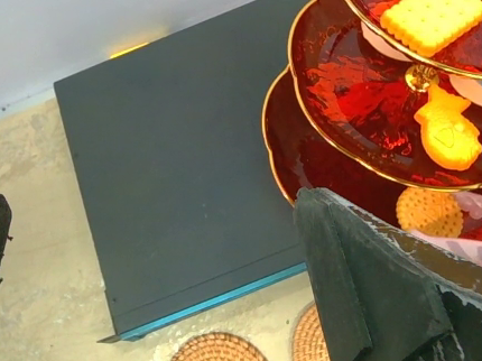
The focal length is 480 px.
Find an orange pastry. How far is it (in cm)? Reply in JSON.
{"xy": [450, 133], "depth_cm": 31.7}
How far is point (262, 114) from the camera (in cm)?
45.2
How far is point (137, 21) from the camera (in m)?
0.59
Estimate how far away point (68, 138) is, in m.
0.52
